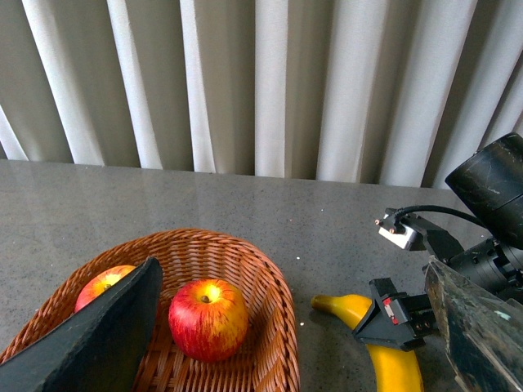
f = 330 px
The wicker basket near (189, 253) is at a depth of 40.6 centimetres.
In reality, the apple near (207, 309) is 7.2 centimetres wide.
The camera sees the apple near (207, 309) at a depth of 28.6 centimetres.
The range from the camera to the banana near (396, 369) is 29.1 centimetres.
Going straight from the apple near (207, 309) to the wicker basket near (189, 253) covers 13.1 centimetres.
